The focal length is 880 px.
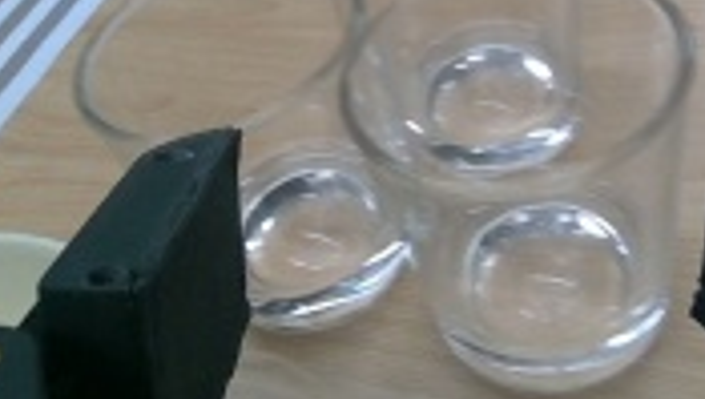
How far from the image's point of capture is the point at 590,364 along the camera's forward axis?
0.21 meters

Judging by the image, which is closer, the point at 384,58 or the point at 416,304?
the point at 384,58

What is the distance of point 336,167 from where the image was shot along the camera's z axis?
0.22 metres

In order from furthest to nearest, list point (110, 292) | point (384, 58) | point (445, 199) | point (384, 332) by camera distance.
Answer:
point (384, 332), point (384, 58), point (445, 199), point (110, 292)

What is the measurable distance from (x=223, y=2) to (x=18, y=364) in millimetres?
188

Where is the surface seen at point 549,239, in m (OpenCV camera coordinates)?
(0.039, 0.008, 0.173)

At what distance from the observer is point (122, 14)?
0.760 ft

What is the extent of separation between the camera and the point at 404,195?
0.17m

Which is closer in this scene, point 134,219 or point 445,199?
point 134,219

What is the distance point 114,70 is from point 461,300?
10.5 centimetres

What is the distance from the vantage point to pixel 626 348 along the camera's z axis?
21.5cm

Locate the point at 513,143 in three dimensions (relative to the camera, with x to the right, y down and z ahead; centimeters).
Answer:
(4.7, -1.7, 25.4)

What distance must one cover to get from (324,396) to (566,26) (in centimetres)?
11.6

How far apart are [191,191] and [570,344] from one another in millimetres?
143

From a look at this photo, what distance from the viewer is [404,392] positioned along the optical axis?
233 mm

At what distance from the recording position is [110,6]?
1.299 ft

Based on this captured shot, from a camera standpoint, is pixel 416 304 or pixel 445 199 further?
pixel 416 304

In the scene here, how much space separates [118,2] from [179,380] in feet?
1.14

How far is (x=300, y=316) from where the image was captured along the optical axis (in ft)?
0.81

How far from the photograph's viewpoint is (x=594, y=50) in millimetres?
215

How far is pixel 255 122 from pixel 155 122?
0.06 meters

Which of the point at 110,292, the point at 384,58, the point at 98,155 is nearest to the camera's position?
the point at 110,292

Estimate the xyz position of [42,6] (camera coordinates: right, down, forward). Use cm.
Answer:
(-14.4, -9.1, 41.1)
